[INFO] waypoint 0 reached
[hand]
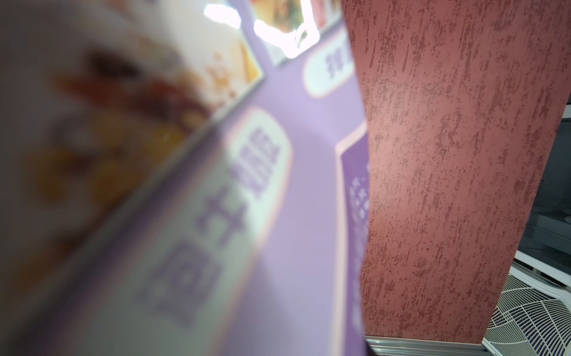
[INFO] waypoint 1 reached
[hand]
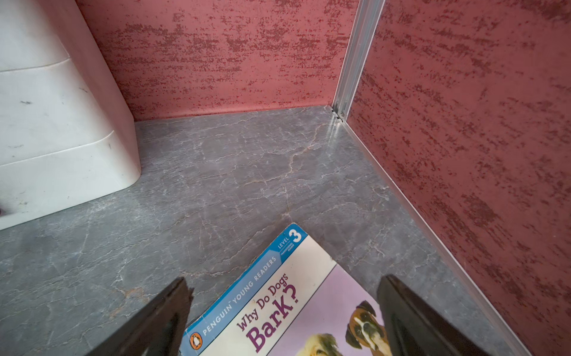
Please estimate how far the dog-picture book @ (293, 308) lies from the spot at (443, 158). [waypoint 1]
0.291 metres

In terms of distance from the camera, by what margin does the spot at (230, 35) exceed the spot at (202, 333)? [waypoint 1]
0.176 metres

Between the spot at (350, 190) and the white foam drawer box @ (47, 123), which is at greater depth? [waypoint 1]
the spot at (350, 190)

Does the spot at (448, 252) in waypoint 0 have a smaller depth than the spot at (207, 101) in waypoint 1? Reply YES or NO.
NO

